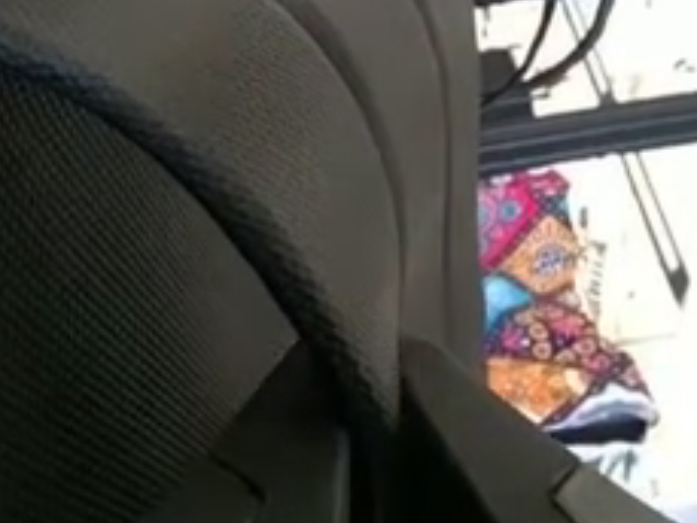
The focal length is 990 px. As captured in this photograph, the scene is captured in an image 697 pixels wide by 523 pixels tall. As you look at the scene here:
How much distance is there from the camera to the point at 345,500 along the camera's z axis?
7.2cm

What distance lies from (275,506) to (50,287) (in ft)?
0.226

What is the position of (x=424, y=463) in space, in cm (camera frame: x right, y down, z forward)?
(0.6, 1.6, 8.1)

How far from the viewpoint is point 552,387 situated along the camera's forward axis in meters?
2.722

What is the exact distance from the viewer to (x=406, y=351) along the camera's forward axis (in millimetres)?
101

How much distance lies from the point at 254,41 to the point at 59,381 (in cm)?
5.8

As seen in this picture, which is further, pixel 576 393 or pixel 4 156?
pixel 576 393

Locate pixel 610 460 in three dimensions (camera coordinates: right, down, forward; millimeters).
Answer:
(674, 514, 2626)

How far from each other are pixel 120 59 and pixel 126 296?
0.198ft

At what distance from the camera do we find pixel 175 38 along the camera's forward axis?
0.287ft

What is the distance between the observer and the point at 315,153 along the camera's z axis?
0.098 m

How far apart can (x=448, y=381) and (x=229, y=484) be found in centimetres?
2.9

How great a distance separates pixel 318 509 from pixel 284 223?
0.028 meters

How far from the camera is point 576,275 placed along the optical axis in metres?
3.255

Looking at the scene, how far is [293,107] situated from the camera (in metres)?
0.098

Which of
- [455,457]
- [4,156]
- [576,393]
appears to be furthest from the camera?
[576,393]

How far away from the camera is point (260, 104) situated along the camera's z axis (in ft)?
0.304

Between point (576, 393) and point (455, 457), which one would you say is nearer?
point (455, 457)

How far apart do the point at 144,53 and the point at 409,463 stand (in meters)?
0.042

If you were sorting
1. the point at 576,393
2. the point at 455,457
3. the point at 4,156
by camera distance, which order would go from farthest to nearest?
1. the point at 576,393
2. the point at 4,156
3. the point at 455,457

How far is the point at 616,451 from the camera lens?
2.599 meters

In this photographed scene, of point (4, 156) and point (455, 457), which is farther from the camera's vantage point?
point (4, 156)

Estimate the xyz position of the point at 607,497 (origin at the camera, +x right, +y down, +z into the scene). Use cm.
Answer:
(1.8, 1.6, 7.1)
